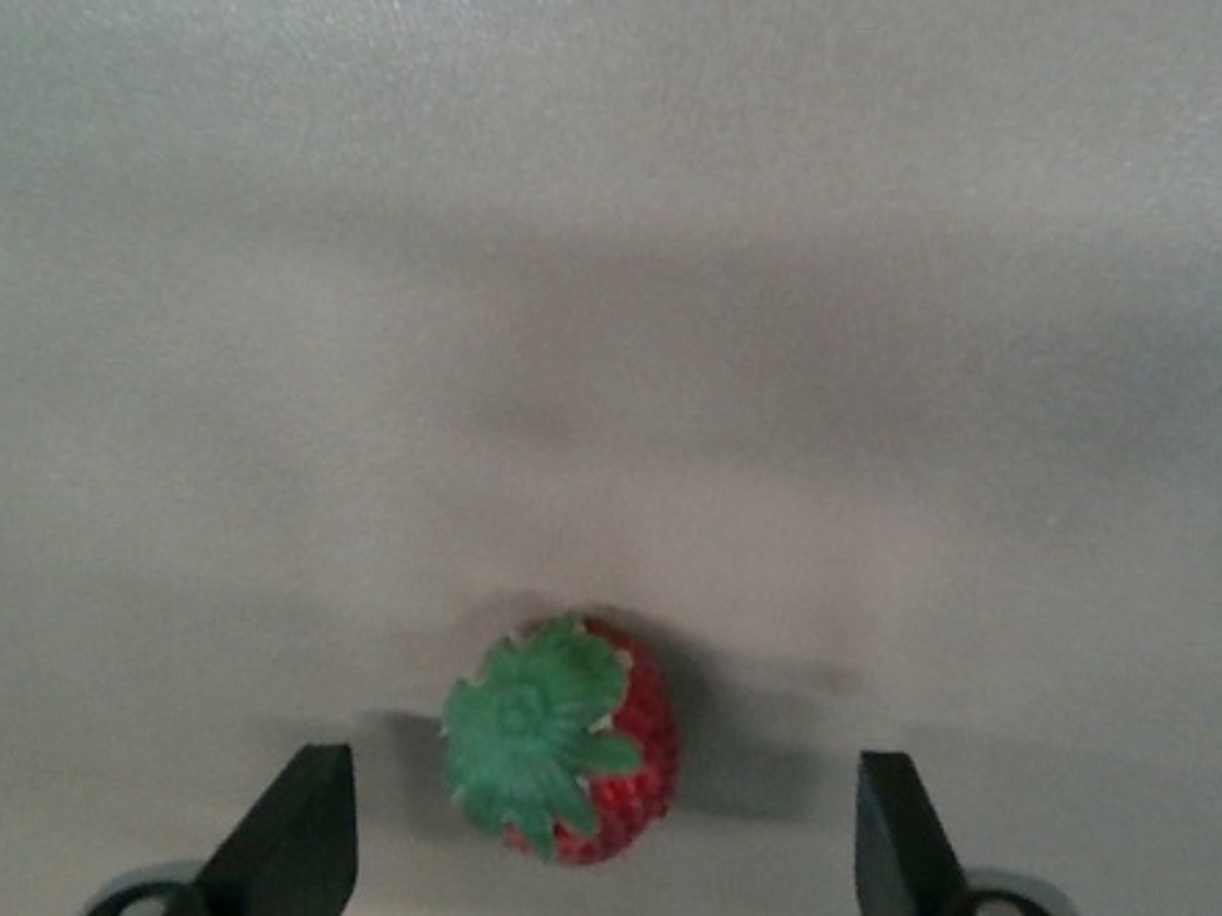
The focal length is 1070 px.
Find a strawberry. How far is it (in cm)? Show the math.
Position in the image: (564, 735)
Endpoints: (483, 827), (652, 657)
Apparent span = sqrt((652 - 483)^2 + (827 - 657)^2) = 240 px
True span: about 3.2 cm
Distance from the camera = focal length * true span / apparent span = 1070 * 3.2 / 240 = 14.3 cm
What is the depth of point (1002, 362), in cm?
14.6
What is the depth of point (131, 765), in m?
0.165
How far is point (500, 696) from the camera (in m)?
0.142
